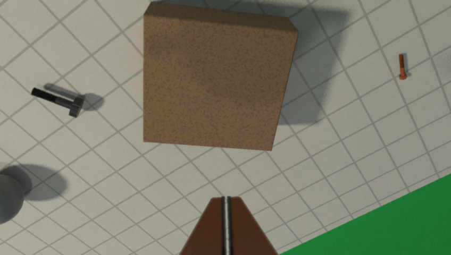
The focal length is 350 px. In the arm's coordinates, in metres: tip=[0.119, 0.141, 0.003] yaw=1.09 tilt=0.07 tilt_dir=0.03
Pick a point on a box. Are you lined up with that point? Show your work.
Box: at (214, 76)
Going straight down, the gripper lands at: (218, 98)
Gap right in the picture ≈ -0.001 m
Gap up in the picture ≈ 0.015 m
Picture right, in the arm's axes = (cos(yaw), sin(yaw)) = (cos(1.09), sin(1.09)) = (0.462, 0.887)
Picture up, in the arm's axes = (-sin(yaw), cos(yaw)) = (-0.887, 0.462)
Move = gap right * picture right + gap up * picture up = -0.001 * (0.462, 0.887) + 0.015 * (-0.887, 0.462) = (-0.014, 0.006) m
New position = tip + move = (0.119, 0.141) + (-0.014, 0.006) = (0.105, 0.147) m
Distance to move = sqrt((-0.014)^2 + 0.006^2) = 0.015 m
Lined up (within 0.02 m)? 0.015 < 0.02, so yes
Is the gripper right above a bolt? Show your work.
Bolt: at (60, 101)
Going straight down, the gripper lands at: (218, 98)
Gap right in the picture ≈ -0.110 m
Gap up in the picture ≈ -0.010 m
Picture right, in the arm's axes = (cos(yaw), sin(yaw)) = (cos(1.09), sin(1.09)) = (0.462, 0.887)
Picture up, in the arm's axes = (-sin(yaw), cos(yaw)) = (-0.887, 0.462)
Move = gap right * picture right + gap up * picture up = -0.110 * (0.462, 0.887) + (-0.010) * (-0.887, 0.462) = (-0.042, -0.102) m
New position = tip + move = (0.119, 0.141) + (-0.042, -0.102) = (0.077, 0.039) m
Distance to move = sqrt((-0.042)^2 + (-0.102)^2) = 0.110 m
Lined up (within 0.02 m)? 0.110 >= 0.02, so no
